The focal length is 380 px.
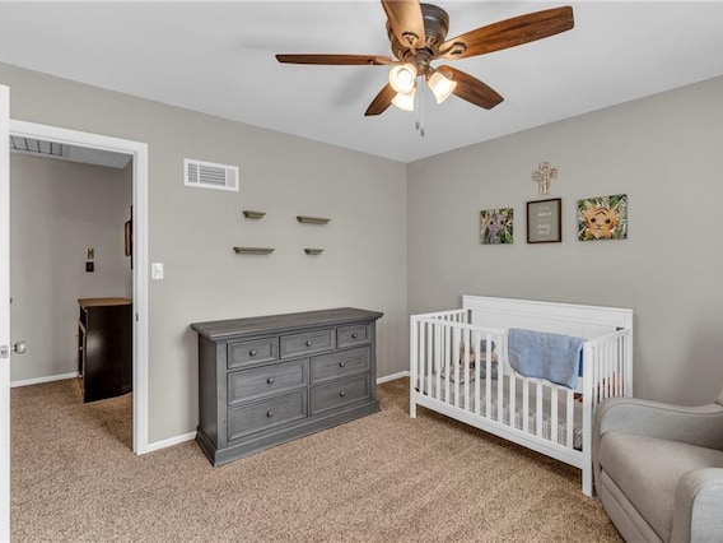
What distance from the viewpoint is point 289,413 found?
2.75m

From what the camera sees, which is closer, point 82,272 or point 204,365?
point 204,365

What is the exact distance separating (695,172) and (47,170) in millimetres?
5783

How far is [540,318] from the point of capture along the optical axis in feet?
9.79

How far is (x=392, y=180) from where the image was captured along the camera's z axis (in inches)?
162

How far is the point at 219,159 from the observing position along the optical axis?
290 cm

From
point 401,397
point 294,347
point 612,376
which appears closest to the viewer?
point 612,376

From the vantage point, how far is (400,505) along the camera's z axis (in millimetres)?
1982

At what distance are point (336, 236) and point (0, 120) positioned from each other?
242 centimetres

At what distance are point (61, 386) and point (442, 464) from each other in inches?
154

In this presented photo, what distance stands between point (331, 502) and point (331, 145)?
288cm

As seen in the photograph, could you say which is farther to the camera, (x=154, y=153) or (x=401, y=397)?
(x=401, y=397)

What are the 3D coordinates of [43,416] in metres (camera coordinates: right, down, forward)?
(-2.62, 1.19, 3.16)

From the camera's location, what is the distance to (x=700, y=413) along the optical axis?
1.82 m

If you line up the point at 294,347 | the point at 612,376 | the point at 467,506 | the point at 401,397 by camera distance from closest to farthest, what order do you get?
the point at 467,506, the point at 612,376, the point at 294,347, the point at 401,397

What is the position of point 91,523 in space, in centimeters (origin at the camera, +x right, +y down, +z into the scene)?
(-132, 123, 187)

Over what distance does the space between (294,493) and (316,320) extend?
120cm

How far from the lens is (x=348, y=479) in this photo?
87.7 inches

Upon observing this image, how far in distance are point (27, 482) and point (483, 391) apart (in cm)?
287

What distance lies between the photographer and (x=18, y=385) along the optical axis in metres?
3.93

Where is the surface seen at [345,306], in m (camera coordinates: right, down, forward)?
(-0.15, 0.34, 3.72)

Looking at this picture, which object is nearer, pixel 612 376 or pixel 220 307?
pixel 612 376

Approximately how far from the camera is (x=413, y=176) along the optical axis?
417cm
